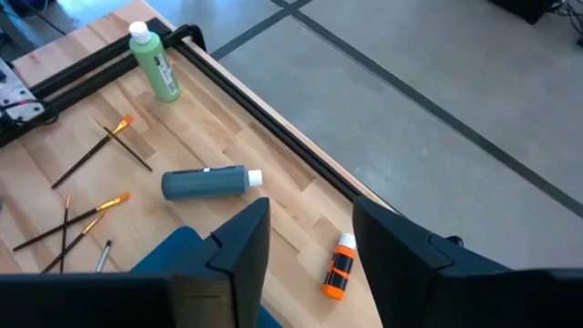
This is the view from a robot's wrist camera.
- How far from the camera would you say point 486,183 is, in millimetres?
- About 1535 millimetres from the camera.
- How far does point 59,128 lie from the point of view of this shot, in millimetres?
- Approximately 569 millimetres.
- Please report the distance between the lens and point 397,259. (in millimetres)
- That's 74 millimetres.
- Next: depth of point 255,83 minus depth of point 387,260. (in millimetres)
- Point 255,83 is 1676 millimetres farther back.
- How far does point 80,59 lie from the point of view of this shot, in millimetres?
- Approximately 622 millimetres.
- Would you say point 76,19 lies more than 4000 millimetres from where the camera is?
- no
